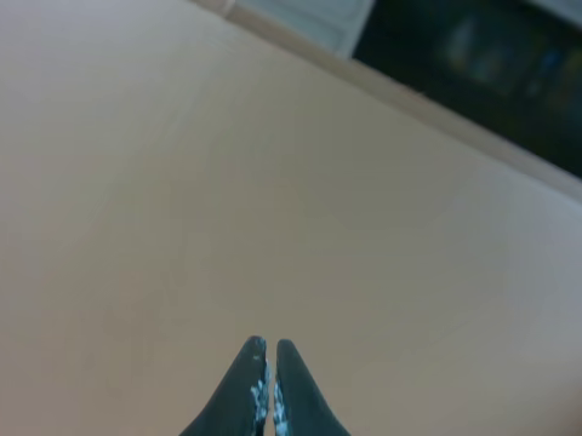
<question>Which of the surface at [34, 325] and the surface at [575, 279] is the camera farther from?
Options: the surface at [575, 279] | the surface at [34, 325]</question>
<answer>the surface at [575, 279]</answer>
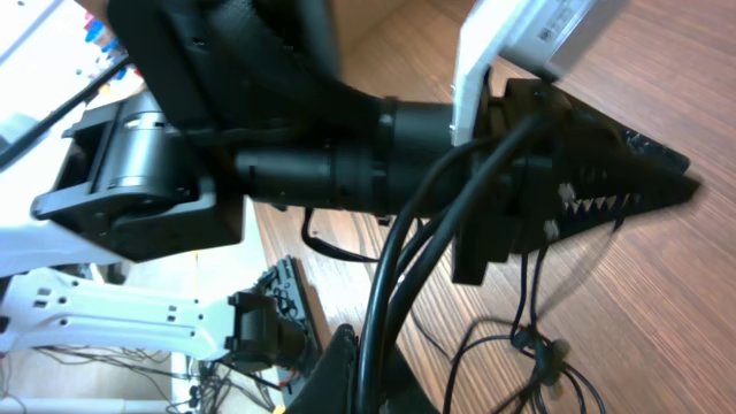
<question>Which of the surface at [526, 357] and the surface at [197, 224] is the camera farther from?
Options: the surface at [197, 224] | the surface at [526, 357]</question>
<answer>the surface at [526, 357]</answer>
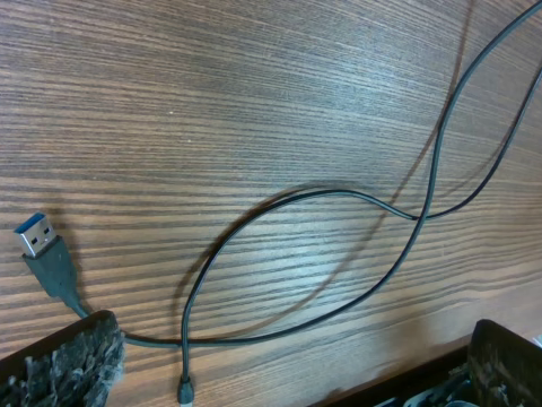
<question>Which of the surface at [50, 150] and the surface at [297, 348] is the camera farther from?
Options: the surface at [297, 348] | the surface at [50, 150]</question>
<answer>the surface at [297, 348]</answer>
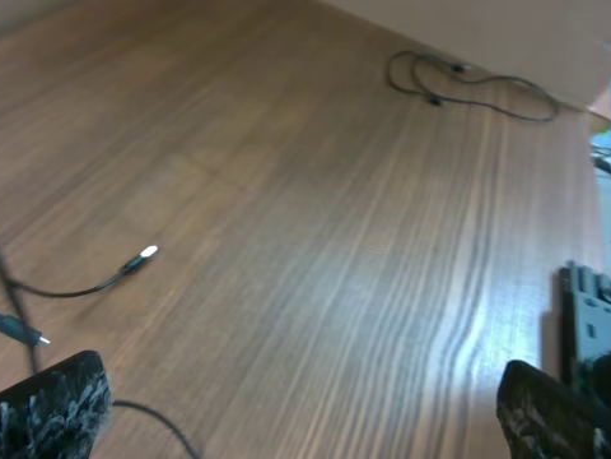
<question>Which of the surface at [479, 412] and the surface at [413, 144] is the camera farther from?
Options: the surface at [413, 144] | the surface at [479, 412]</question>
<answer>the surface at [413, 144]</answer>
